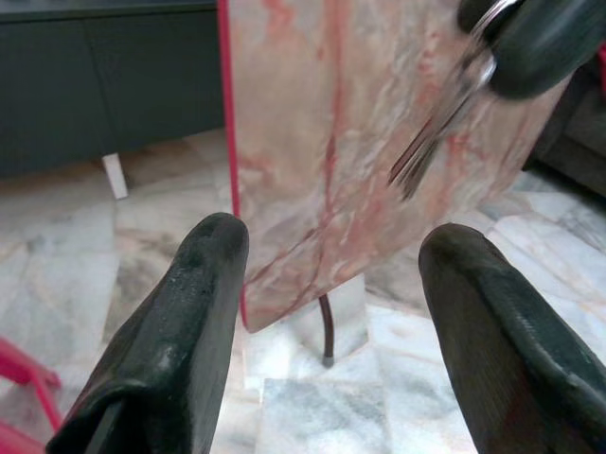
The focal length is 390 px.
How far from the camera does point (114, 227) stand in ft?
3.626

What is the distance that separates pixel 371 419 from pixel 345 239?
0.424 meters

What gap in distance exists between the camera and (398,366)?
0.917m

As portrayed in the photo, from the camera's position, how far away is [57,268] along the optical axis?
990mm

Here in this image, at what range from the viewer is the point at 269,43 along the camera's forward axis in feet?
1.204

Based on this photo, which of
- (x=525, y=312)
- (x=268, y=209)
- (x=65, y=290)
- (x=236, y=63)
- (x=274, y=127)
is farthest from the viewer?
(x=65, y=290)

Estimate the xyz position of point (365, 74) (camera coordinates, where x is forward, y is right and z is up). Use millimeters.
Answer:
(467, 72, 188)

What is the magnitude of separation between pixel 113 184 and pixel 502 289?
1.243 metres

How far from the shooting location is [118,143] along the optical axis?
981 millimetres

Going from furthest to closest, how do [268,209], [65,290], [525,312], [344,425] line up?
[65,290], [344,425], [268,209], [525,312]

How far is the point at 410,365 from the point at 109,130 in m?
0.928

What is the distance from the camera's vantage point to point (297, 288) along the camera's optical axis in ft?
2.196

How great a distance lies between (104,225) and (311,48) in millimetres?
931

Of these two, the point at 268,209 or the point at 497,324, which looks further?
the point at 268,209

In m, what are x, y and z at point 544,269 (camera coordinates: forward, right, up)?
(1.212, 0.754, -0.127)

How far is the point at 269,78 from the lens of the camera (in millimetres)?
390

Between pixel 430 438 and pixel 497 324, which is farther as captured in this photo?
pixel 430 438

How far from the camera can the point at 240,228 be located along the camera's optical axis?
4.07 inches

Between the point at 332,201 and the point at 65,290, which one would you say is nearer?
the point at 332,201

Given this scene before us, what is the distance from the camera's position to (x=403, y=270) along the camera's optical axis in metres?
1.124

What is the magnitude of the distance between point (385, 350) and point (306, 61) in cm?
74.1

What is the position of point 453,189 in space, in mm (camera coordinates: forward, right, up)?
(835, 319, 85)

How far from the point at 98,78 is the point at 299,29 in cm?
68.1
